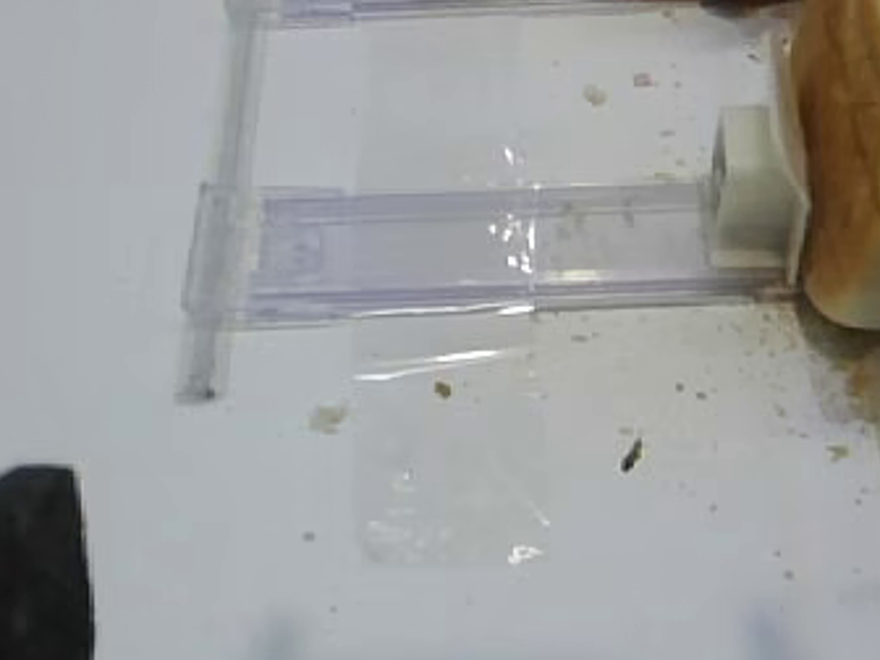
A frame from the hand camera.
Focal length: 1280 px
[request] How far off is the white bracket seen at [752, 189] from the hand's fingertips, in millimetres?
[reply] approx. 183 mm
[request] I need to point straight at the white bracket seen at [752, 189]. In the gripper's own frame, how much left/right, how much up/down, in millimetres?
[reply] 51 mm to the right and 24 mm down
